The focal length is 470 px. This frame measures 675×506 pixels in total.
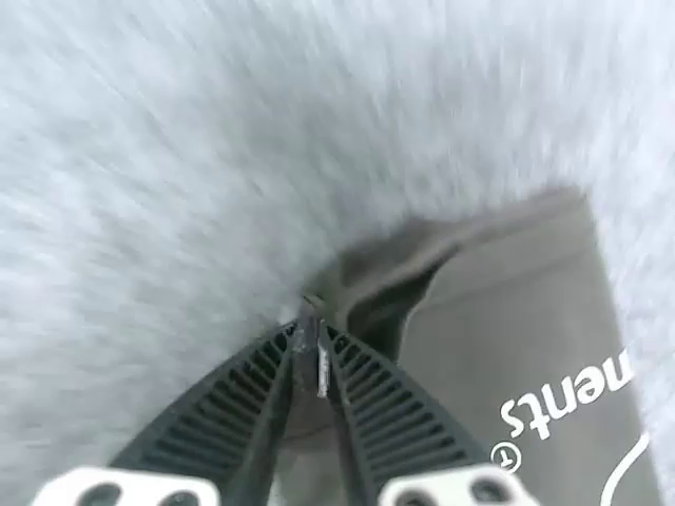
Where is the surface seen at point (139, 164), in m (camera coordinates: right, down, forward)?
(-0.074, -0.032, 0.170)

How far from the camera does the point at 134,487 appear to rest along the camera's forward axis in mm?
72

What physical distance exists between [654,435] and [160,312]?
0.764 feet

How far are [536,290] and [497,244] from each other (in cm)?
2.4

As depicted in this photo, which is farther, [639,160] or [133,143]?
[639,160]

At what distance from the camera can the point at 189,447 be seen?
0.083 m

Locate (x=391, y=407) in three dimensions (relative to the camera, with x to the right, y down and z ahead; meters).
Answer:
(0.009, 0.032, 0.098)

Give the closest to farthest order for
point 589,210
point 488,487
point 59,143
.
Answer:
point 488,487, point 59,143, point 589,210

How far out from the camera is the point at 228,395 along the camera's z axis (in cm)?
10.0

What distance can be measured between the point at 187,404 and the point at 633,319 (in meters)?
0.213

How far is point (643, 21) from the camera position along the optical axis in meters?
0.227

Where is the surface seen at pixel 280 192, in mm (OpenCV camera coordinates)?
(-26, -23, 182)

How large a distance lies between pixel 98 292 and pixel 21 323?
2.6 cm

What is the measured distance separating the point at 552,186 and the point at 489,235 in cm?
4.9

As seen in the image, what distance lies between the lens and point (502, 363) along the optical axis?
17.8 cm

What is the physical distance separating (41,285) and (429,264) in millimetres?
136

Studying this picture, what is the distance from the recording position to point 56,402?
0.537ft

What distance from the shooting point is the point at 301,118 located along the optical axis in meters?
0.183

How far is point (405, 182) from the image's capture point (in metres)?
0.196

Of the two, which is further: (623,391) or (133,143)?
(623,391)

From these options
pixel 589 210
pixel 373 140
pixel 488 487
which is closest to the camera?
pixel 488 487

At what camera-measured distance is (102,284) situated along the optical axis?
0.167 m

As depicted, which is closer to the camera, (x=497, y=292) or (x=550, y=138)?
(x=497, y=292)
